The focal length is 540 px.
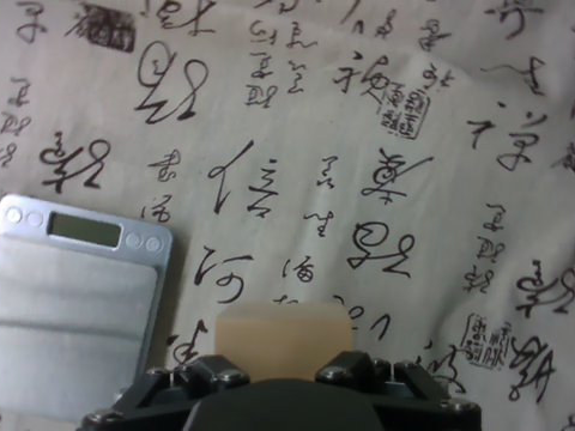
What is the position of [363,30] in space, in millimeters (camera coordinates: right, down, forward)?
(48, -117, 341)

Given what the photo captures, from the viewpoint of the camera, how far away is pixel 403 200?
1.118ft

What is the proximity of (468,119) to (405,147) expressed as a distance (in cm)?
4.1

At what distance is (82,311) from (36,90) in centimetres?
13.9

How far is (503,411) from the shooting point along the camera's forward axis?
1.122 feet

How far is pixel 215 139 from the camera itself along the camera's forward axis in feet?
1.11

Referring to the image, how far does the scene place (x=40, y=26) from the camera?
336mm

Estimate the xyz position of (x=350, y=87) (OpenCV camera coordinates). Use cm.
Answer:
(3.9, -7.9, 33.3)

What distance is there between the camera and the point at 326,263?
0.34 meters

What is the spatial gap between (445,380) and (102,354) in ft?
0.67

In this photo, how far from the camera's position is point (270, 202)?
1.113 feet

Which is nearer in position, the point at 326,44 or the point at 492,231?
the point at 326,44

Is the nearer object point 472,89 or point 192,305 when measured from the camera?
point 472,89

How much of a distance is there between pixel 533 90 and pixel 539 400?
19.2 cm

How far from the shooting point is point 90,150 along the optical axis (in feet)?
1.09

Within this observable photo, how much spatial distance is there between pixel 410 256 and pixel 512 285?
0.07 metres

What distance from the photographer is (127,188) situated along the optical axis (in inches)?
13.28

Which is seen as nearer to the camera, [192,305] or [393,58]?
[393,58]

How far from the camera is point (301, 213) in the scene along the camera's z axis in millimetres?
340

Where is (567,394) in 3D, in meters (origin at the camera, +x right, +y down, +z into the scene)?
(0.176, 0.113, 0.342)

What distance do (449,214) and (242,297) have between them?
140mm
